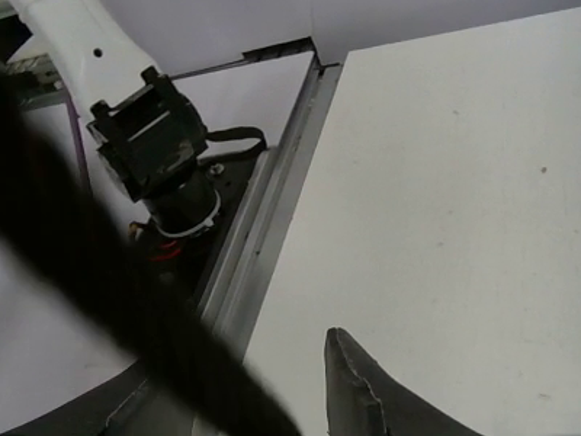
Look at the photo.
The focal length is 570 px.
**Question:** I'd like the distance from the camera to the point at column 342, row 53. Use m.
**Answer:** 0.746

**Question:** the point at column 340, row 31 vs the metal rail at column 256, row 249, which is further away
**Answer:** point at column 340, row 31

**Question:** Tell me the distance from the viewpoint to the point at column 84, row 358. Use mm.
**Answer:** 468

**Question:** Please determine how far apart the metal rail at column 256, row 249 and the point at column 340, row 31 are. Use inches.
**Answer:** 13.6

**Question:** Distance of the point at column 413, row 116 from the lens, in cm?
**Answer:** 56.3

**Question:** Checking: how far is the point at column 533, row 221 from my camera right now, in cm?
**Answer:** 41.7

